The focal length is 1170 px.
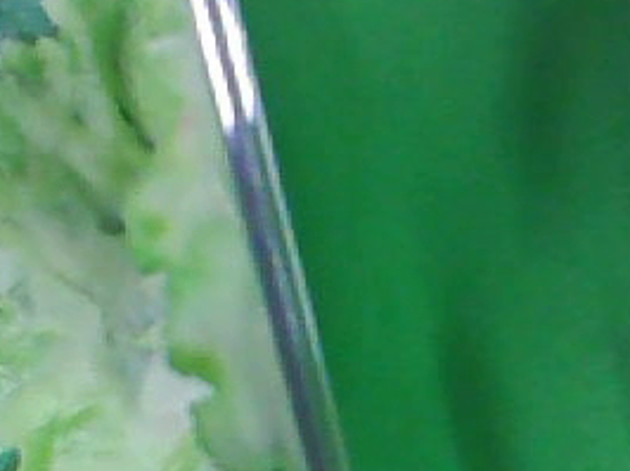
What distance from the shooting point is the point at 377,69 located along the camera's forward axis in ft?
0.53

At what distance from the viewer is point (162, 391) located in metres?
0.17

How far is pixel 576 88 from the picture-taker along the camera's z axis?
0.16 m

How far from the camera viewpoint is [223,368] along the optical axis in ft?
0.33

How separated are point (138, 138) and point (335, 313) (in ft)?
0.12

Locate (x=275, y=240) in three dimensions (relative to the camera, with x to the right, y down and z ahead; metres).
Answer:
(-0.006, 0.001, 0.165)

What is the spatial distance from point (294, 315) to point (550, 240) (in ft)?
0.12

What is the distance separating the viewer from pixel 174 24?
0.16 metres

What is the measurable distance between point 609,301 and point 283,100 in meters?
0.06

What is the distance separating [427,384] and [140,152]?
0.05 m

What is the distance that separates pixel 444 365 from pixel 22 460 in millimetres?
66

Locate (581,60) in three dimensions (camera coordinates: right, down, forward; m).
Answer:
(0.035, -0.023, 0.159)

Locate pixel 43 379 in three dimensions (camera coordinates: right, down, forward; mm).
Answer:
(-41, 22, 174)

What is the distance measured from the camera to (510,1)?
157 millimetres

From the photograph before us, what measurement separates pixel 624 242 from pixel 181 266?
0.09m

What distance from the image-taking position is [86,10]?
0.515ft

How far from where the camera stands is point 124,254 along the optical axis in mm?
168

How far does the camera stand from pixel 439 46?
159mm
